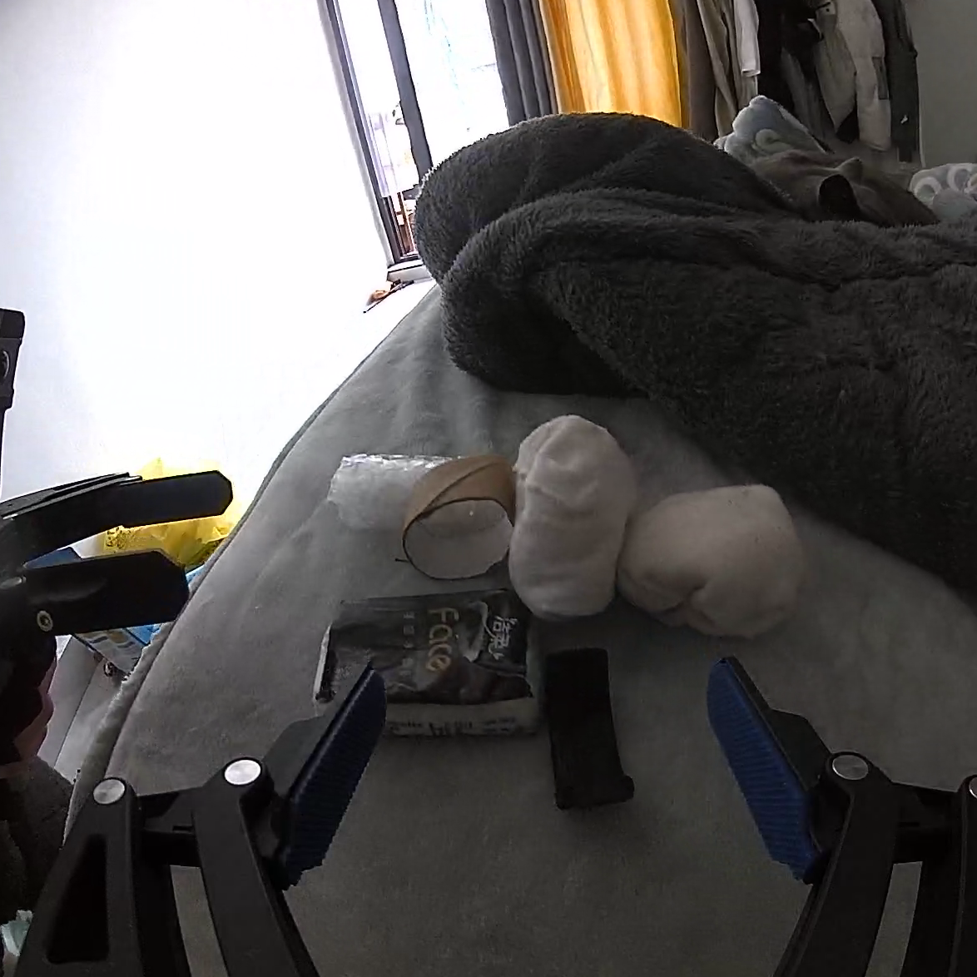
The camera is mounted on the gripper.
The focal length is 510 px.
Prompt: which one closer to camera, the bed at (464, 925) or the black strip?
Response: The bed.

Prompt: I want to know how far the cardboard roll is from the camera. Use inches. A rough figure will do.
Response: 9 inches.

Prompt: Check whether the width of the black strip is under 2 inches. (yes/no)
Response: Yes.

Prompt: If you stretched a string from the black strip at (587, 738) straight to the cardboard roll at (460, 526), how long would it be? Use inches. A rough figure will do.
Response: 4 inches.

